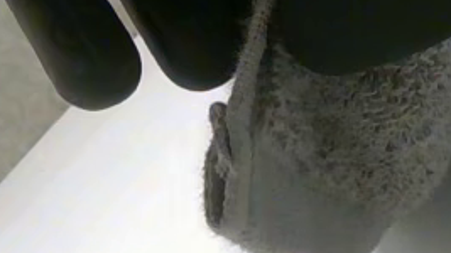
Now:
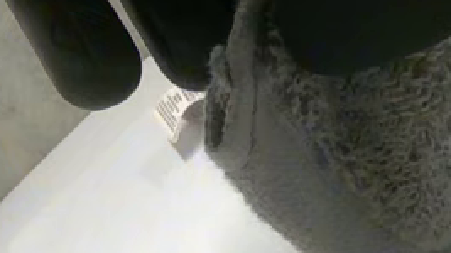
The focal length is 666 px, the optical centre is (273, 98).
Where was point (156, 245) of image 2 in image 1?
out of view
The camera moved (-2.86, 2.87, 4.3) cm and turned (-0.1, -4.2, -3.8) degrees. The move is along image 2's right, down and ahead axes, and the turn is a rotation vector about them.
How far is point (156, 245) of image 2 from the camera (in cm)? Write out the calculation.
Match in image 1: out of view, so can't triangulate
Estimated depth ≈ 33.0 cm
